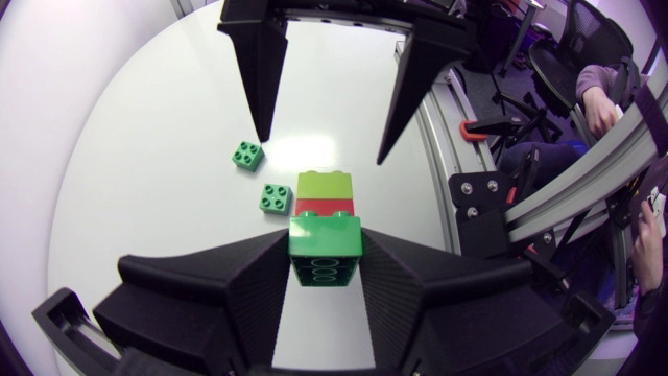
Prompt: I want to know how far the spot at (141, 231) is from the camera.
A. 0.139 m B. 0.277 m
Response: B

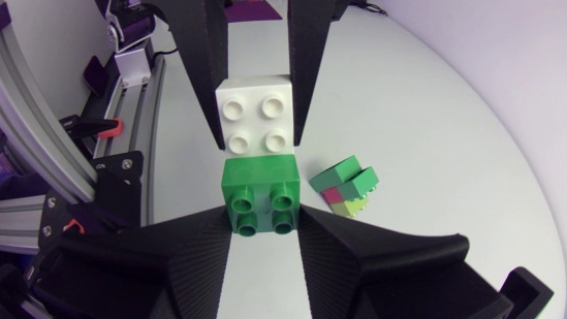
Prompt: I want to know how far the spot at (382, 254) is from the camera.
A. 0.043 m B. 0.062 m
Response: A

